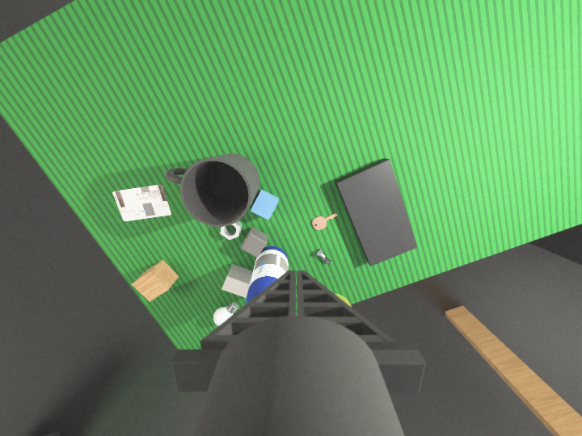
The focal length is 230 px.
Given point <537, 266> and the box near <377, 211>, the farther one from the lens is point <537, 266>.
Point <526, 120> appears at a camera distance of 0.370 m.
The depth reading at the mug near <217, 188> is 0.391 m.
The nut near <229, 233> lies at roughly 0.412 m from the camera.
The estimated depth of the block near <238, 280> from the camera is 0.402 m.
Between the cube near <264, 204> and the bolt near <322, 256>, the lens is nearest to the cube.
